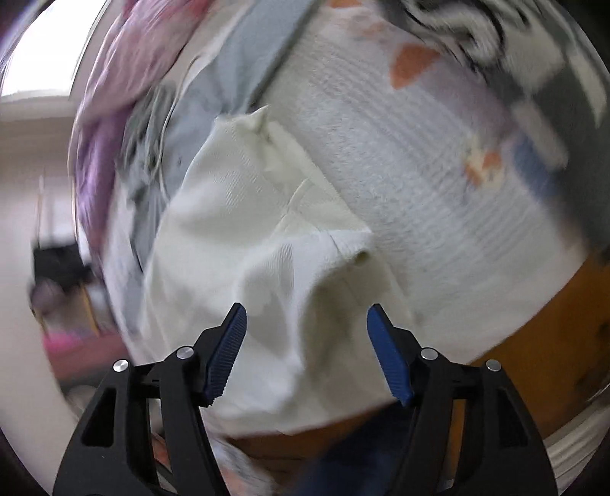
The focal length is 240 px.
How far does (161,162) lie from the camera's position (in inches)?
12.87

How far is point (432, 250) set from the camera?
0.153m

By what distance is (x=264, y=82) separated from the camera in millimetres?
209

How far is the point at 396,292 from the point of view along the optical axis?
6.64 inches

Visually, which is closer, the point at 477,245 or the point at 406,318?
the point at 477,245

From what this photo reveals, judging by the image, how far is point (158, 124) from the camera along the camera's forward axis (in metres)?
0.331

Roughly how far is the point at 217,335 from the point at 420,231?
147mm

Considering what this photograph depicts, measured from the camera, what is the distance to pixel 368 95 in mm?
161

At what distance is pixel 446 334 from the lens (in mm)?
154

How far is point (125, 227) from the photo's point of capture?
472 millimetres

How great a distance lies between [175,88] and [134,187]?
23.1 centimetres

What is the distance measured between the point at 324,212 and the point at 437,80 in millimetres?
149

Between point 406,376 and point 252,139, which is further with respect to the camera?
point 252,139

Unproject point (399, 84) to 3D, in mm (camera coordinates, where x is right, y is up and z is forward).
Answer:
(76, 133, 146)

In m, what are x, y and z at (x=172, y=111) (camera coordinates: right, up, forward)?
(-0.232, 0.237, 0.307)

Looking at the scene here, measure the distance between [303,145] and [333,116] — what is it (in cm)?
3.8

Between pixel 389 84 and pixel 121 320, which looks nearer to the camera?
pixel 389 84
